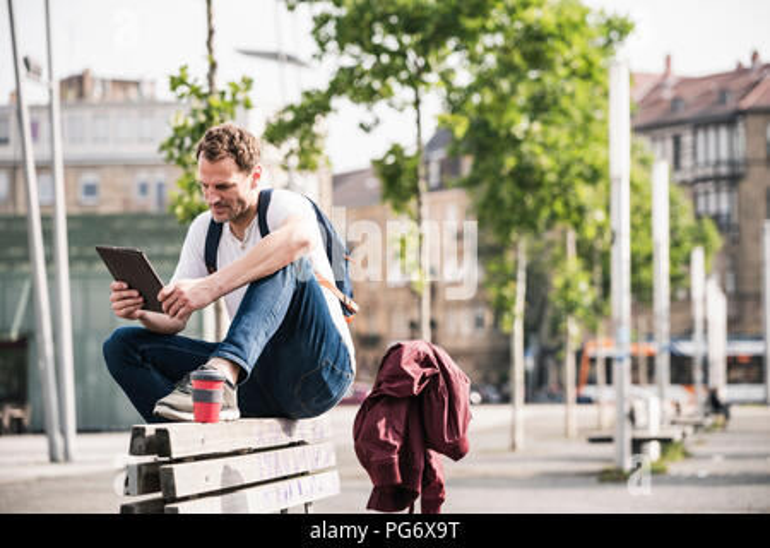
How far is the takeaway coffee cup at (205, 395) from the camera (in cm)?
469.1
